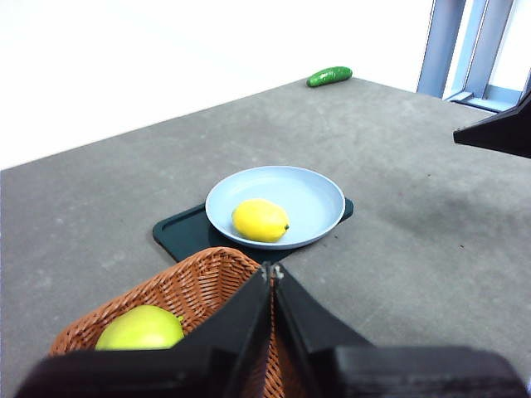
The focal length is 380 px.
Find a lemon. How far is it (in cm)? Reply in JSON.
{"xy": [260, 220], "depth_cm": 47.3}
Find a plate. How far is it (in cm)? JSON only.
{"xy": [312, 199], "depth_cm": 59.6}
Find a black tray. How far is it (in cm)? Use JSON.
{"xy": [187, 232], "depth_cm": 53.1}
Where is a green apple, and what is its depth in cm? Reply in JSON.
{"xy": [148, 327], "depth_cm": 30.6}
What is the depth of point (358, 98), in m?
0.983
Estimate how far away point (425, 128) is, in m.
0.832
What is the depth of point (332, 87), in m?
1.056
